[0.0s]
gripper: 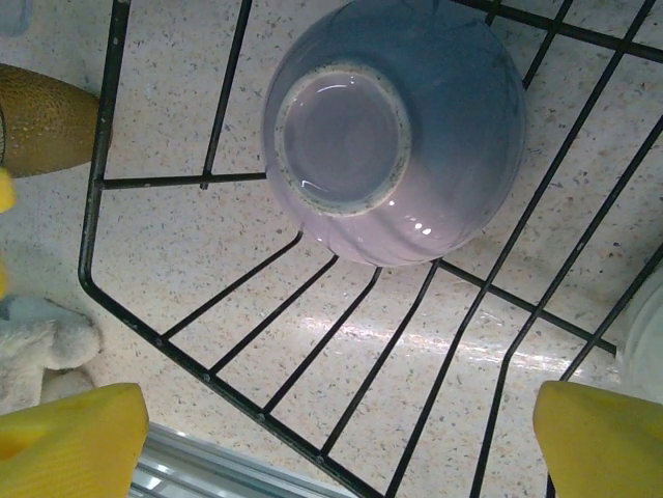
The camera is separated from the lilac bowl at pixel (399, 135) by 126 mm.
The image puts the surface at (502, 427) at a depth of 230 mm.
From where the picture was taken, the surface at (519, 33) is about 182 mm away.
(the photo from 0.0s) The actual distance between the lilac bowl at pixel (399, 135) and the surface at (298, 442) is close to 107 mm.
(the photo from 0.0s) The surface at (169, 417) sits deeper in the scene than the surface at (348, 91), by 231 mm.
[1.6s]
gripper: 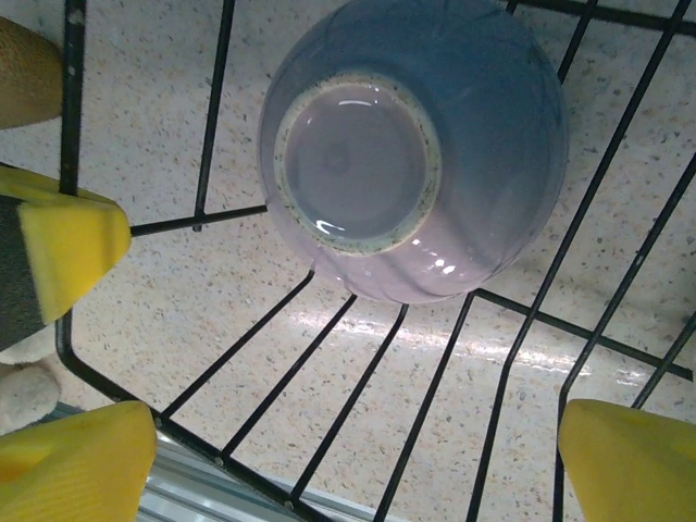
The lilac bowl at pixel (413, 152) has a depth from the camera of 108 mm.
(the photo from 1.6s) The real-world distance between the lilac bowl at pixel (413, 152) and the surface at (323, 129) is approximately 27 mm.
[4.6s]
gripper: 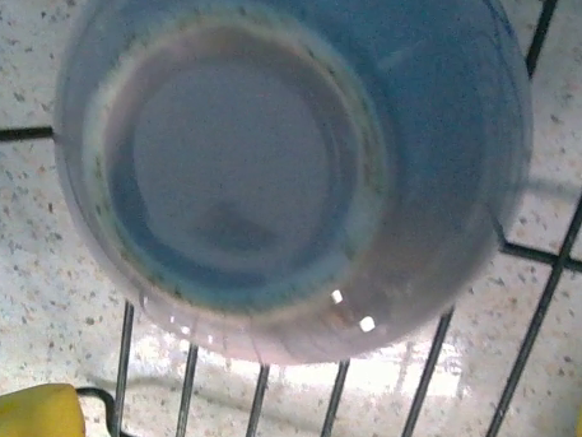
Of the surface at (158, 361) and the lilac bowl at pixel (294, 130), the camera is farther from the surface at (158, 361).
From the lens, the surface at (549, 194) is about 156 mm away.
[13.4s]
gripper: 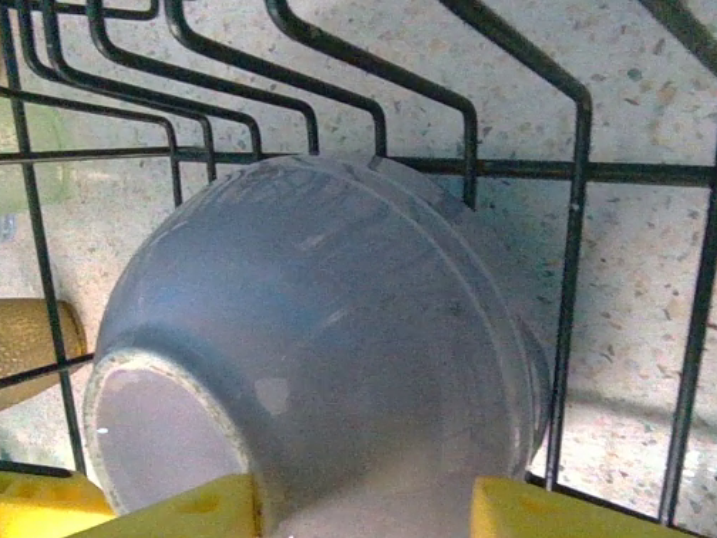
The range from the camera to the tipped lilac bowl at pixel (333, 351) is 96 mm.
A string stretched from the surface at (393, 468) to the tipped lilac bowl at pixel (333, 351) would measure 24 mm.
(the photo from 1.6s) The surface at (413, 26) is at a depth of 106 mm.
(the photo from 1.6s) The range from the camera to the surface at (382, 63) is 105 mm.
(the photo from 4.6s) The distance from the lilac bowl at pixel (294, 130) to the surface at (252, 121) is 8 mm.
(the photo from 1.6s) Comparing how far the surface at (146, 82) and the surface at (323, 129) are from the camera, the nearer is the surface at (323, 129).
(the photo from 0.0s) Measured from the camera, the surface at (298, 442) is 139 mm away.
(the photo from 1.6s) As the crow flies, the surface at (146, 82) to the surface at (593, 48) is 233 mm.
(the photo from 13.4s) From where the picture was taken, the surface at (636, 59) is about 127 mm away.
